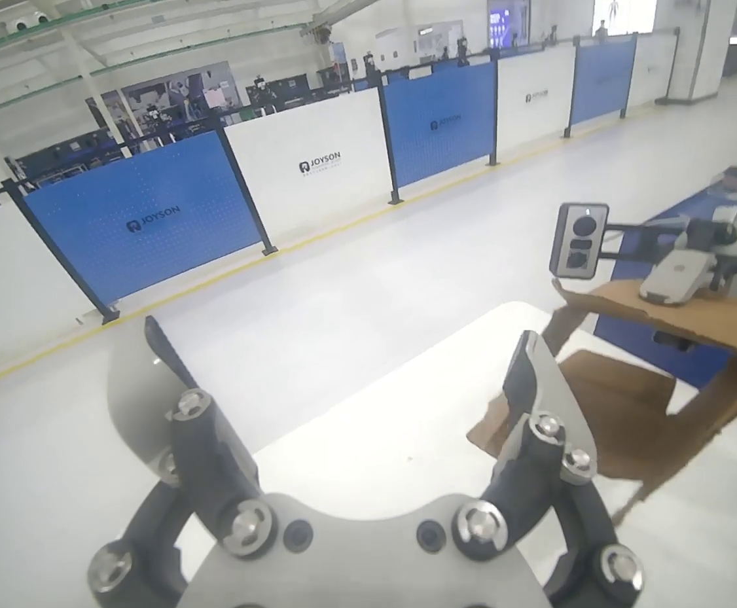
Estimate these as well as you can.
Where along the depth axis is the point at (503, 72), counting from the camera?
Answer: Approximately 330.7 centimeters.
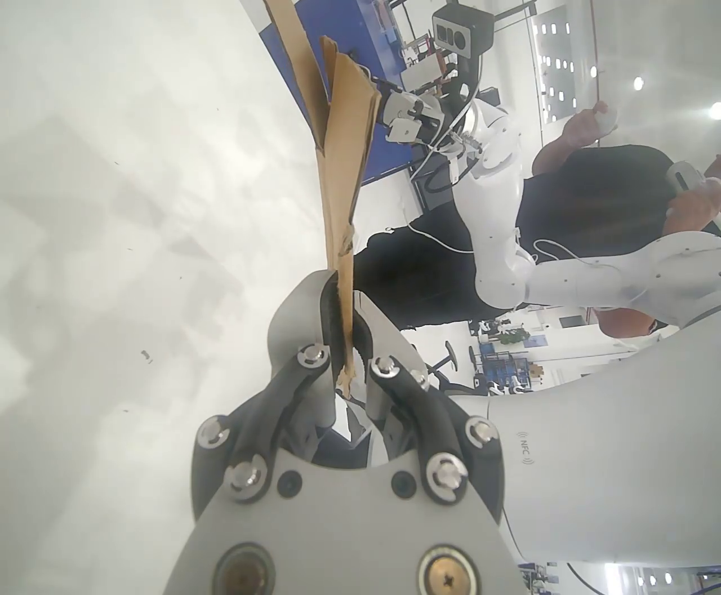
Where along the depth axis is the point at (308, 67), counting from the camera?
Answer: Approximately 11.1 centimeters.
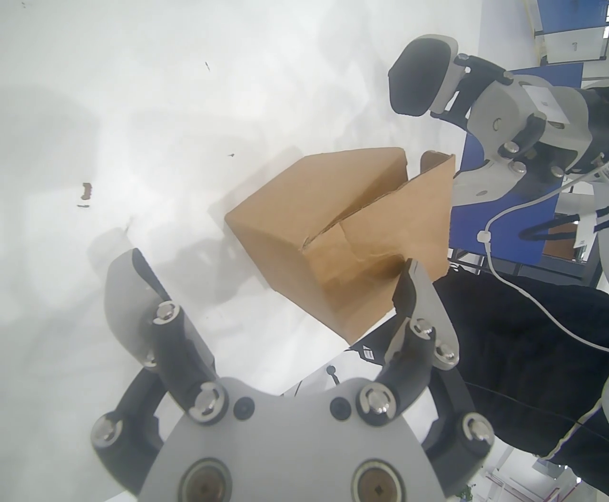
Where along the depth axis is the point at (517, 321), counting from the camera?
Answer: Approximately 52.7 centimeters.
